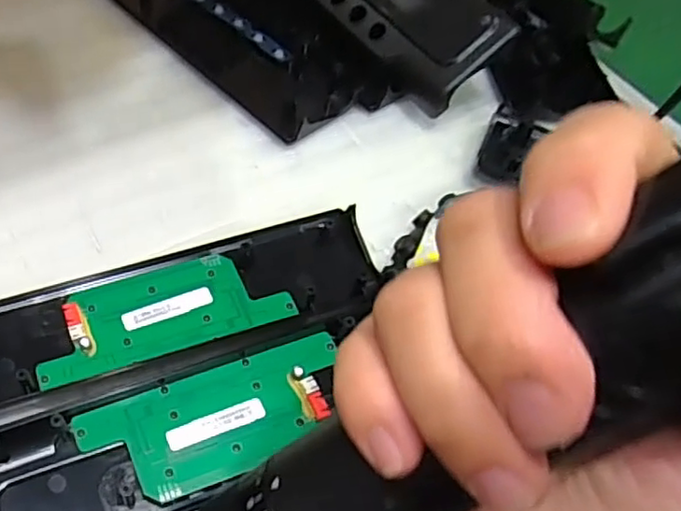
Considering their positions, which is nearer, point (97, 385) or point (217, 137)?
point (97, 385)

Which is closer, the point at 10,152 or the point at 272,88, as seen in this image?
the point at 10,152

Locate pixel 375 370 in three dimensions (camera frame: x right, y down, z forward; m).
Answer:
(0.006, 0.025, 0.139)

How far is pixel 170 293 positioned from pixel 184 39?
0.739 feet

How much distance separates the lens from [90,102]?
0.421 metres

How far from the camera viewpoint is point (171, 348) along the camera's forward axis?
0.314 meters

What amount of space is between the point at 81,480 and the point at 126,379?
53mm

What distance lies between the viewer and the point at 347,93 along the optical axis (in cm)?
44.6

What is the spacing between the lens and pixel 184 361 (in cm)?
31.0

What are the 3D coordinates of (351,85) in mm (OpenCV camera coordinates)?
(2, -109, 444)

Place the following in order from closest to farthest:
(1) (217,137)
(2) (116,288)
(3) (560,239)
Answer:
(3) (560,239)
(2) (116,288)
(1) (217,137)

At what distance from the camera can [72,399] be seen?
0.287m

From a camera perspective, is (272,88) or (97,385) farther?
(272,88)

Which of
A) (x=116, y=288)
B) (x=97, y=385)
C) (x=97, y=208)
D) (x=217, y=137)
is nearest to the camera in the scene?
(x=97, y=385)

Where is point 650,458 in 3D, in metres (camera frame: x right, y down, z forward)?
(0.058, 0.040, 0.136)

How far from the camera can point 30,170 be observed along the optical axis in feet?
1.249

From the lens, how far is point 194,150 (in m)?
0.411

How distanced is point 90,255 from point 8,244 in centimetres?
4.9

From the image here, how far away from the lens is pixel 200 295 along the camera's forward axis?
33.5 cm

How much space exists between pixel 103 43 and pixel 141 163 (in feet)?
0.381

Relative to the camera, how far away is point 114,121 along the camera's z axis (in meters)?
0.416

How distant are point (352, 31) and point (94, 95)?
18.1 centimetres

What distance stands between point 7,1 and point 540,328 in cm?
48.6
